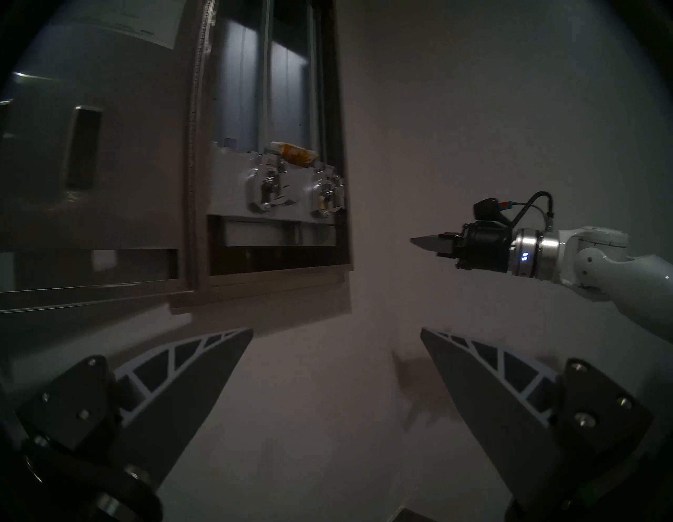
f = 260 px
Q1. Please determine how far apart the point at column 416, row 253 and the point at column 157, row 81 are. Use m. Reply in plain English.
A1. Straight line: 0.653 m.

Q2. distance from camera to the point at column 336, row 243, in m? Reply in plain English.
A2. That's 0.485 m.

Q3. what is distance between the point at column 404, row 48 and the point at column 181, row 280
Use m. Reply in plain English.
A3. Looks like 0.847 m.

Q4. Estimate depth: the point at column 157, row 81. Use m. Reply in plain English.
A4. The camera is 0.259 m from the point at column 157, row 81.

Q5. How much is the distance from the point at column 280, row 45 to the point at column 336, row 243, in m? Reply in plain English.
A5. Estimated: 0.476 m.

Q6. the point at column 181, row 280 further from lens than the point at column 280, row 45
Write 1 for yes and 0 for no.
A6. 0

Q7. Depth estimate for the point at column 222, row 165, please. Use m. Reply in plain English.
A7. 0.333 m from the camera.

